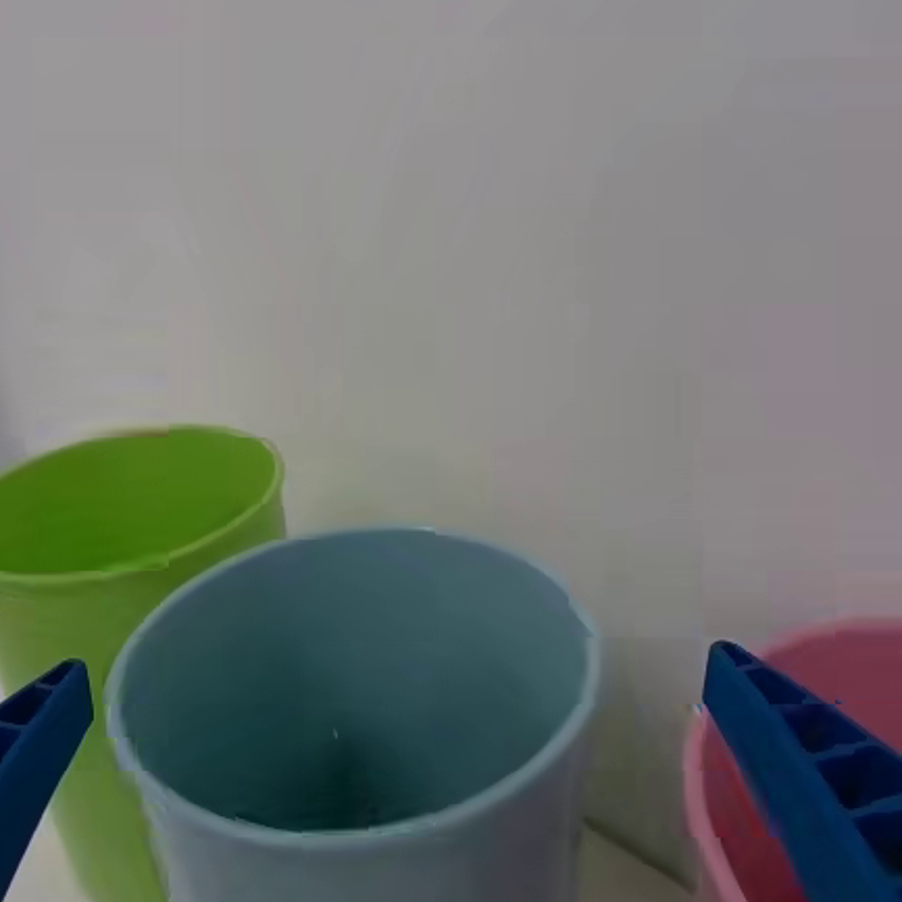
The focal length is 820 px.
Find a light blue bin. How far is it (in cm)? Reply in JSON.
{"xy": [411, 725], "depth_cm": 37.0}
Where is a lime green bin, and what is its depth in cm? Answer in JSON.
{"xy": [80, 550], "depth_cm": 47.0}
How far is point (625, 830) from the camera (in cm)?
45.5
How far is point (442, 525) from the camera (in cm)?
47.5
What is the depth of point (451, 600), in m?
0.343
